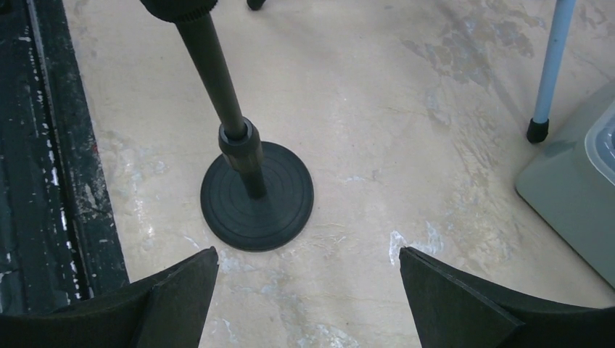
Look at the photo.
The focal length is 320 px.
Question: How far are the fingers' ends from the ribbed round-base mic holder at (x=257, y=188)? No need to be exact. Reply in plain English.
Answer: The gap between the jaw tips and the ribbed round-base mic holder at (x=257, y=188) is about 14cm.

